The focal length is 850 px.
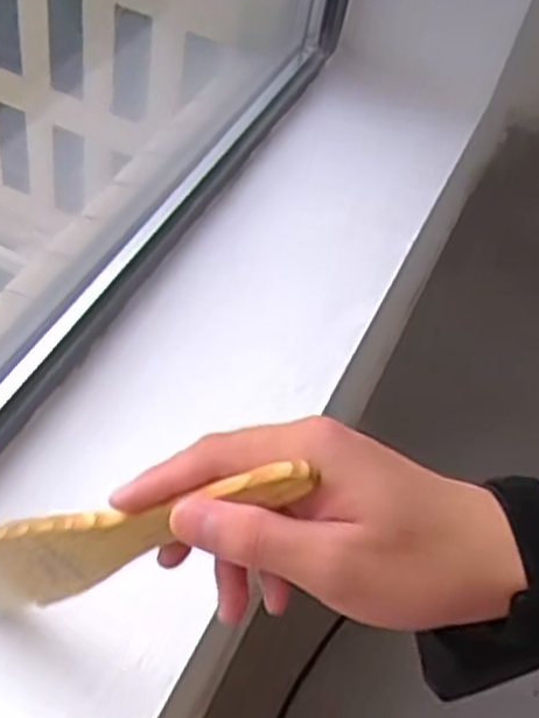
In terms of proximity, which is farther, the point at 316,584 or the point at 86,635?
the point at 86,635

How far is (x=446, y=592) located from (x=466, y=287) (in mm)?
899

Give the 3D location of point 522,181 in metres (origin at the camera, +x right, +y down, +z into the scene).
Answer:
(0.371, -0.262, 1.288)

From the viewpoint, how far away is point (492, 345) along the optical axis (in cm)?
118.1

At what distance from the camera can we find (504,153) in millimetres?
1280

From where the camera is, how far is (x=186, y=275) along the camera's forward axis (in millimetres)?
624

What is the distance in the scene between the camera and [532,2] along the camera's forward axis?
1.11 metres

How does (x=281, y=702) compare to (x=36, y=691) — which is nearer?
(x=36, y=691)

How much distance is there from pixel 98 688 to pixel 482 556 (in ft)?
0.66

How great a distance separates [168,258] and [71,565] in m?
0.30

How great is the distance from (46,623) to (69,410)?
0.464 feet

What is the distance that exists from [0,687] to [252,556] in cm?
16.9

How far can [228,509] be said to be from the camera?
312 millimetres

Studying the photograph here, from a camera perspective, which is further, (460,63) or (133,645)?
(460,63)

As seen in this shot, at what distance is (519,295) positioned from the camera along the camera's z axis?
1188 mm

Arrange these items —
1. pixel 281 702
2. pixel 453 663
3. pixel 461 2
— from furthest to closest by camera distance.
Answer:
pixel 461 2, pixel 281 702, pixel 453 663

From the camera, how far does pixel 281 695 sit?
63.9 cm

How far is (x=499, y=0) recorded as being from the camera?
1088 millimetres

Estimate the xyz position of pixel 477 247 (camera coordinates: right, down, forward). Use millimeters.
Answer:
(276, -148, 1161)

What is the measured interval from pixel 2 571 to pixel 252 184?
404mm

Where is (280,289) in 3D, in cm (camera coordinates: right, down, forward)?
(0.8, -5.5, 67.6)

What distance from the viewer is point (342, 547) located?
0.975 ft

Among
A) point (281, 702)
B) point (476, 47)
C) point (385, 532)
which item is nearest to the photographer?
point (385, 532)
